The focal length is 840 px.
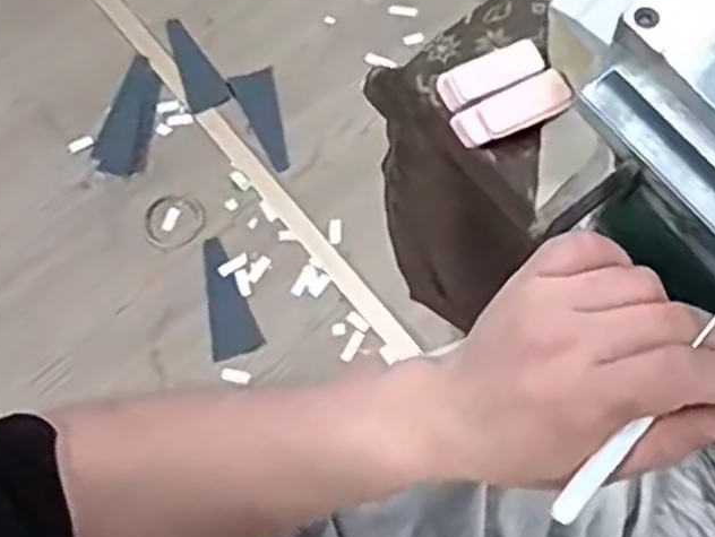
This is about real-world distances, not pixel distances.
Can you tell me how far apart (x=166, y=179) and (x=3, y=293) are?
0.894 feet

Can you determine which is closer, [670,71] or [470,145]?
[670,71]

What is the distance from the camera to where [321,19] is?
4.586ft

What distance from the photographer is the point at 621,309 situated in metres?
0.325

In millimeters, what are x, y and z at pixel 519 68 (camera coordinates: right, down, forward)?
(93, -113, 465)

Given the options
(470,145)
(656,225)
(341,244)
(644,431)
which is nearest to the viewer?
(644,431)

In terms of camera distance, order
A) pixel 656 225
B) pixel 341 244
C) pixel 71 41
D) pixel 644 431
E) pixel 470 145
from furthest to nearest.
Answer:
pixel 71 41, pixel 341 244, pixel 470 145, pixel 656 225, pixel 644 431

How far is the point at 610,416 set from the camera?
31.2 centimetres

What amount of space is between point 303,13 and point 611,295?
46.76 inches

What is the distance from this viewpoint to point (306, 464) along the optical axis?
387mm

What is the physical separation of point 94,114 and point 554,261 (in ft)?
3.761

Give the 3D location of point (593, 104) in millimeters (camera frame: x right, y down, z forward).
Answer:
(112, -77, 383)

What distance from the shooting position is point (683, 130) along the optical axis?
349mm

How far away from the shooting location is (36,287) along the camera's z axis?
127.9 cm

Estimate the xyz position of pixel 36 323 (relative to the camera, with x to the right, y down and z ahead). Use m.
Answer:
(-0.434, 0.074, 1.254)

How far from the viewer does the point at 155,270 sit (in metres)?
1.280

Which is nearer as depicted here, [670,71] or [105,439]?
[670,71]

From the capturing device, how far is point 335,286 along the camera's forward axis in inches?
48.88

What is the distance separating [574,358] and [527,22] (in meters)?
0.245

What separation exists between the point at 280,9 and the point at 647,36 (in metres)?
1.173

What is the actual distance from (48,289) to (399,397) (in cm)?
99.4

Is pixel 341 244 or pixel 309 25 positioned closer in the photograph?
pixel 341 244

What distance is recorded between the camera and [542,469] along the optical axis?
348 mm
